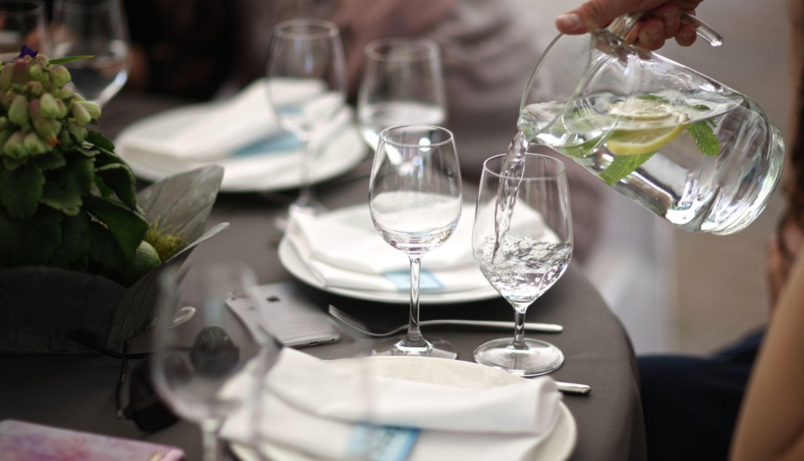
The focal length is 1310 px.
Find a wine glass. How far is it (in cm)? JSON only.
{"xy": [414, 212], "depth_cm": 109.4}
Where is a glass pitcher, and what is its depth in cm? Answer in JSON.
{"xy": [654, 128], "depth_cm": 104.8}
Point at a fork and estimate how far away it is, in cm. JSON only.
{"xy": [438, 322], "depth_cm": 116.2}
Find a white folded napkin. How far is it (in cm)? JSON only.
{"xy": [228, 124], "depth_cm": 161.2}
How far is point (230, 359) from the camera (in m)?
0.857
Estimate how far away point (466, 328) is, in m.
1.161
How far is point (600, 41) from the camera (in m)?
1.061
